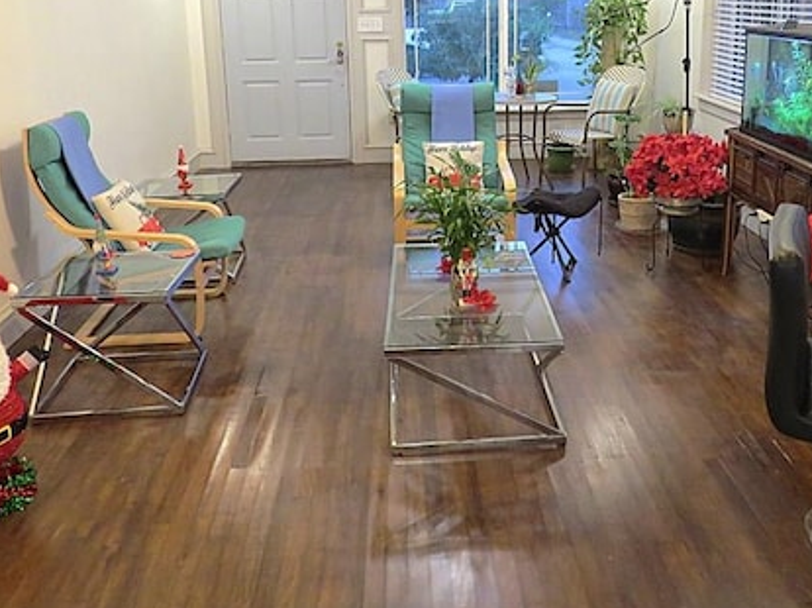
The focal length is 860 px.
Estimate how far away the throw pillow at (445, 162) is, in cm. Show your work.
Opposite edges: (424, 160), (483, 156)
Physical size ≈ 35.0 cm
Size in pixels = √((483 - 424)² + (160 - 156)²) = 59 px
Distance from the camera = focal length × physical size / size in pixels = 860 × 35.0 / 59 = 510.2 cm
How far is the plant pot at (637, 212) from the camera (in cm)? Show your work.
Opposite edges: (618, 215), (657, 215)
Physical size ≈ 25.0 cm
Size in pixels = 657 - 618 = 39 px
Distance from the camera = focal length × physical size / size in pixels = 860 × 25.0 / 39 = 551.3 cm
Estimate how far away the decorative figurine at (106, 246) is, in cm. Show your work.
Opposite edges: (102, 219), (107, 283)
Physical size ≈ 24.8 cm
Size in pixels = √((107 - 102)² + (283 - 219)²) = 64 px
Distance from the camera = focal length × physical size / size in pixels = 860 × 24.8 / 64 = 333.2 cm
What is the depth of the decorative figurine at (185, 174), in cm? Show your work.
Opposite edges: (179, 146), (186, 196)
Physical size ≈ 26.7 cm
Size in pixels = √((186 - 179)² + (196 - 146)²) = 50 px
Distance from the camera = focal length × physical size / size in pixels = 860 × 26.7 / 50 = 459.2 cm
